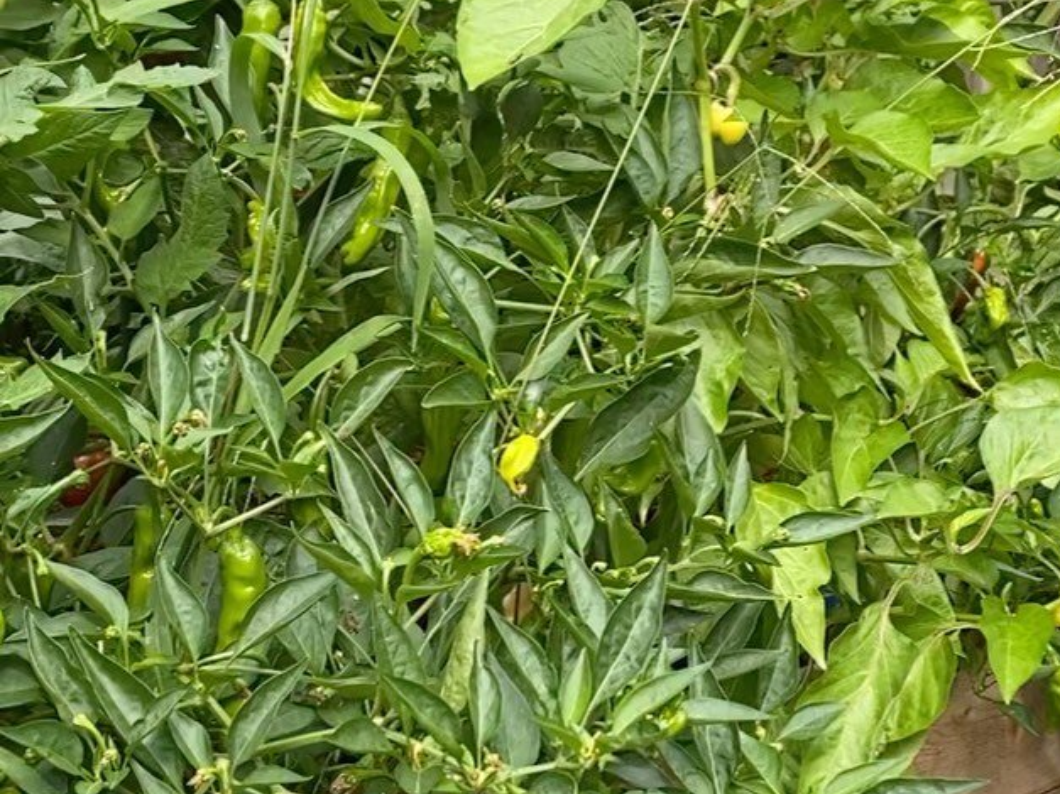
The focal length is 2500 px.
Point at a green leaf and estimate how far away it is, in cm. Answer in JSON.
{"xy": [856, 698], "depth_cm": 163.9}
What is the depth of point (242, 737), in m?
1.267
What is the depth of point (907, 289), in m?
1.670
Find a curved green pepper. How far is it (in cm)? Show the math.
Location: (376, 203)
Endpoints: (354, 264), (404, 124)
Apparent size = sqrt((404 - 354)^2 + (264 - 124)^2) = 149 px
Real size ≈ 8.7 cm
Distance from the camera = focal length * real size / apparent size = 2500 * 8.7 / 149 = 146.0 cm
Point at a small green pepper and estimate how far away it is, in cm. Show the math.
Location: (142, 558)
Endpoints: (136, 615), (149, 500)
Apparent size = sqrt((149 - 136)^2 + (615 - 500)^2) = 116 px
Real size ≈ 6.4 cm
Distance from the camera = focal length * real size / apparent size = 2500 * 6.4 / 116 = 137.9 cm
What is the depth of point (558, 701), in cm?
131.2
